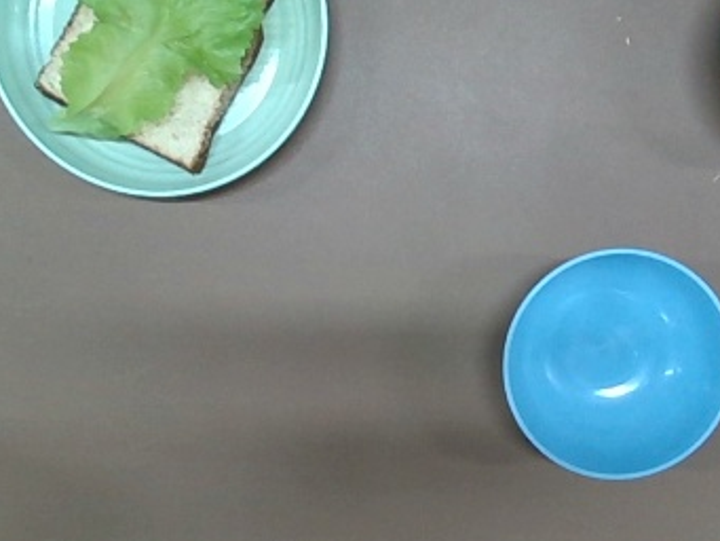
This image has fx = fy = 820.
[request] Depth to the point at (376, 440), please.
[reply] Approx. 20.7 inches
[request] Which lies at the greater depth: the point at (642, 455) or the point at (1, 392)?
[reply] The point at (1, 392)
[request] I'd like the distance from the camera to the point at (588, 66).
[reply] Approx. 19.4 inches
[request] How far away from the viewer does the point at (486, 189) sit?
[reply] Approx. 19.9 inches
[request] Say the depth of the point at (288, 11).
[reply] Approx. 19.5 inches
[request] distance the point at (642, 455) and the point at (1, 392)
[reply] Approx. 15.8 inches
